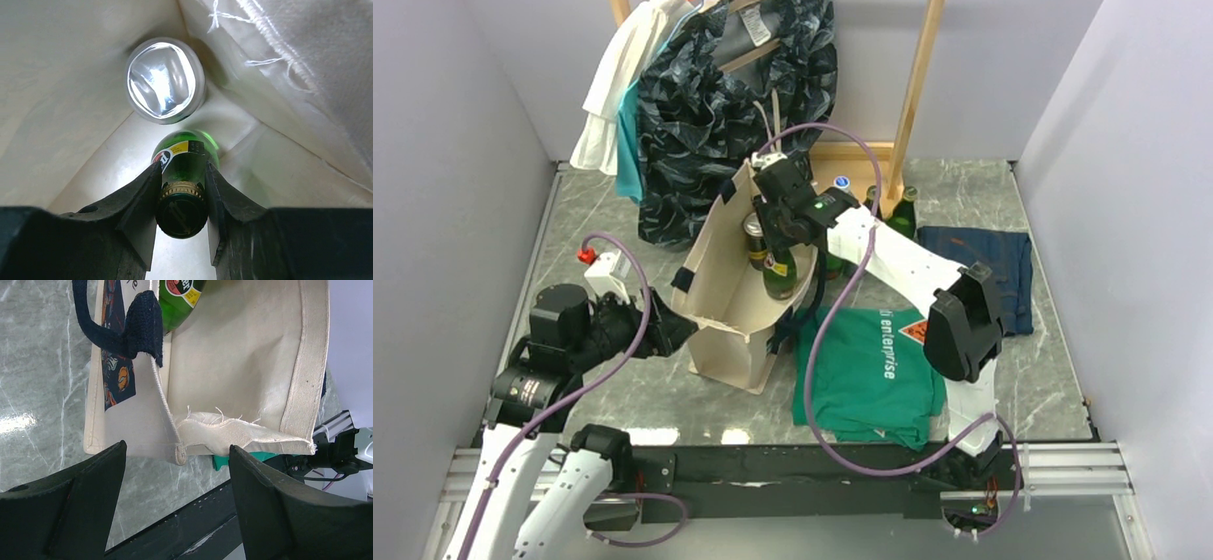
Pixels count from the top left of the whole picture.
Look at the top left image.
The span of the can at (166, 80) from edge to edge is 5.1 centimetres.
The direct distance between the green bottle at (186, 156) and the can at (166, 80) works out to 5.1 centimetres.
